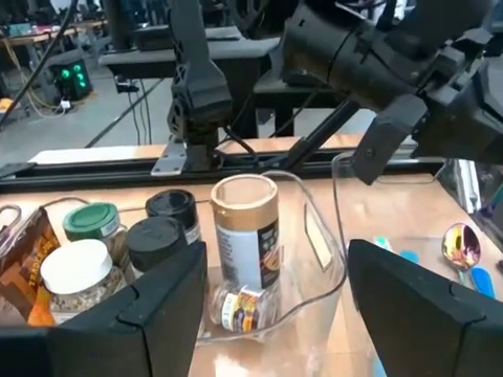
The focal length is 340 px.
- Suppose the green lid at pixel [91, 222] stays put and the gold-lidded jar at pixel [245, 243] is blown away from it. Would the gold-lidded jar at pixel [245, 243] drift to the right in the photo?
- yes
- If the green lid at pixel [91, 222] were removed, would the number of items to the left of the gripper, from the camera's view, go down?
- yes
